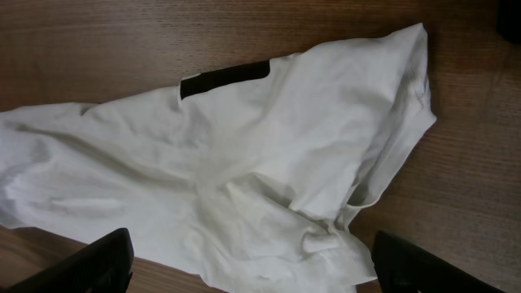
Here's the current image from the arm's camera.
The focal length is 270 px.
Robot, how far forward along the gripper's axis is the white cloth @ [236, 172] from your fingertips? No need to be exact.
Approx. 15 cm.
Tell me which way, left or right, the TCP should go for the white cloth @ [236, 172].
Left.
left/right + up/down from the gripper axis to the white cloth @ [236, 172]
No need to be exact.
2 cm to the left and 6 cm down.
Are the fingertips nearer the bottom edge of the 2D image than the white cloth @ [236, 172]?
Yes.
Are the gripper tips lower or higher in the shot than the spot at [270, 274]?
Higher.
